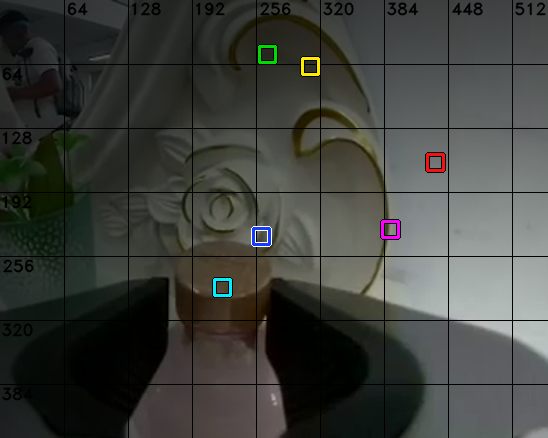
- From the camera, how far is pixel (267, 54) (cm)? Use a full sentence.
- In camera coordinates, pixel (267, 54) has a depth of 10.6 centimetres.
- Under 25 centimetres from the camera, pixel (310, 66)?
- yes
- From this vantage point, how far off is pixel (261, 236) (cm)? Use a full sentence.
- Pixel (261, 236) lies at roughly 13.1 centimetres from the camera.
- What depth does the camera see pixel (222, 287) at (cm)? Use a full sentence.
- Pixel (222, 287) lies at roughly 8.8 centimetres from the camera.
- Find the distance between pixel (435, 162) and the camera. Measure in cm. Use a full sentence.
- The distance between the camera and pixel (435, 162) comes out to 11.4 centimetres.
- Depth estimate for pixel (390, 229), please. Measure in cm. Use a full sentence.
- The range from the camera to pixel (390, 229) is 12.6 centimetres.
